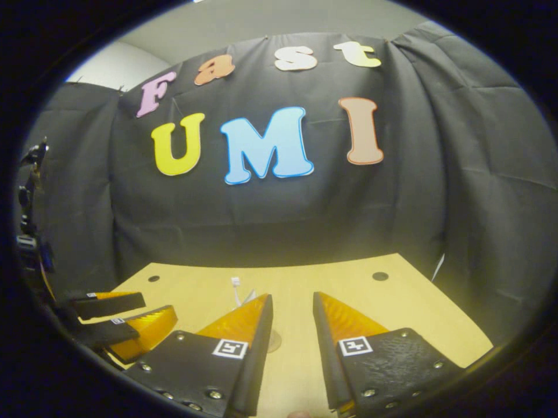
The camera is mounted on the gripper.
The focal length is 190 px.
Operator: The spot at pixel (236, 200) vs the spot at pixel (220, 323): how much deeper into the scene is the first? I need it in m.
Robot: 0.635
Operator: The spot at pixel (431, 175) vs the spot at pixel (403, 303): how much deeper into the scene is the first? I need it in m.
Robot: 0.197
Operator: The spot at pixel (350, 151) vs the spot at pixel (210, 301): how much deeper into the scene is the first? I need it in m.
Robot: 0.132
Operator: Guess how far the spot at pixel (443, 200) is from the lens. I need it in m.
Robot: 0.549
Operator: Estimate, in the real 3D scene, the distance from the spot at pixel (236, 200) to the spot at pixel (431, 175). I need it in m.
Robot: 0.802
